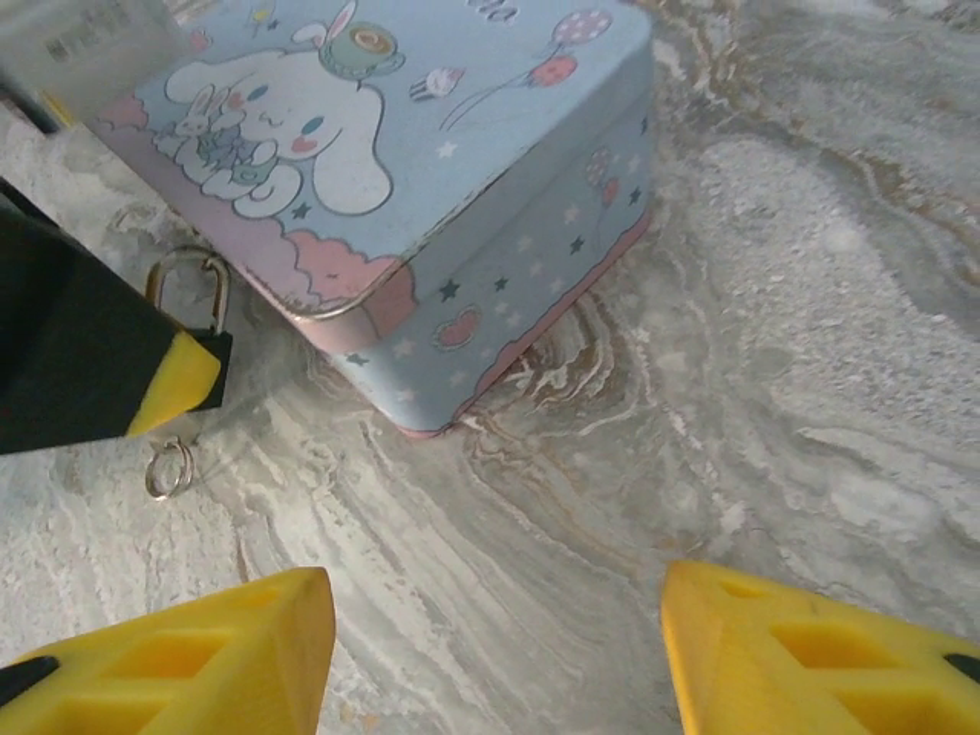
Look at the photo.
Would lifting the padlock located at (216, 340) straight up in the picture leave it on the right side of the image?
no
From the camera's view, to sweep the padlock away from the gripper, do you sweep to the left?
yes
